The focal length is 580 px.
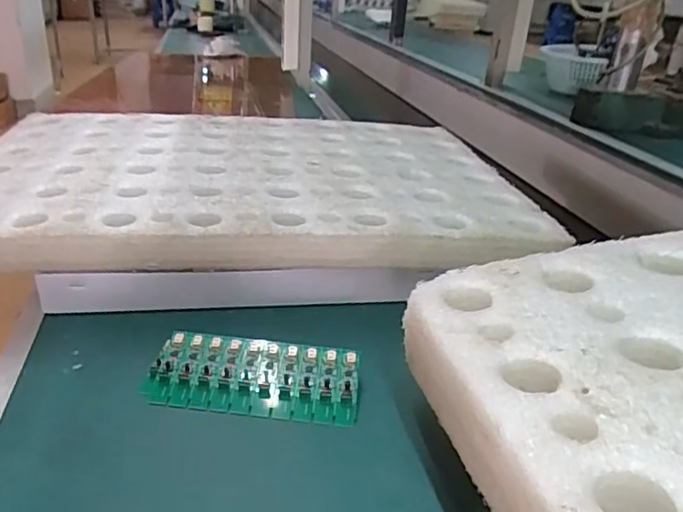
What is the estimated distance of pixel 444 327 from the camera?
1.008 ft

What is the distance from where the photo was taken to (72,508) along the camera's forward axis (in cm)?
30.5

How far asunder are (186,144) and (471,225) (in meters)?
0.335

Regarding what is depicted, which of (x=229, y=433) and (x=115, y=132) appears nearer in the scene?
(x=229, y=433)

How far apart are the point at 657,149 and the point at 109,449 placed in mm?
1037

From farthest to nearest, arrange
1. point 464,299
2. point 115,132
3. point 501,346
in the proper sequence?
point 115,132
point 464,299
point 501,346

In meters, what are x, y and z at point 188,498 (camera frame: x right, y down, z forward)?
(-0.085, 0.135, 0.316)

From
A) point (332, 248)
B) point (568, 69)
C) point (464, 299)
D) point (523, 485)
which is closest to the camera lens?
point (523, 485)

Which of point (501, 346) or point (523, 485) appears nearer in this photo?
point (523, 485)

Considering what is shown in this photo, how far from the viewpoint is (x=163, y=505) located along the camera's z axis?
311 millimetres

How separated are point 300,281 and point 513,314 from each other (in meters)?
0.208

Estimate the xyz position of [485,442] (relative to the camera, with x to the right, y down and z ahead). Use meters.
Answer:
(0.063, 0.081, 0.258)

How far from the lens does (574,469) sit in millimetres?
222

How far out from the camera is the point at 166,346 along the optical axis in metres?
0.416

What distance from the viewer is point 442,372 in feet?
0.974

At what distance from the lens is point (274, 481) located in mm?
334

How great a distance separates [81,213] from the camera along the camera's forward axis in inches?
18.01

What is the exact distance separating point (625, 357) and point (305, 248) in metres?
0.248

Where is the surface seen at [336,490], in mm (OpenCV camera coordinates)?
(-3, 131, 324)

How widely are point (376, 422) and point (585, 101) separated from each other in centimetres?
91.5

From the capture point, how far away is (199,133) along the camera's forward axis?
0.675m

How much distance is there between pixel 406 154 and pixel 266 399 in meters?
0.370

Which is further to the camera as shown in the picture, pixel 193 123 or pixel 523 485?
pixel 193 123
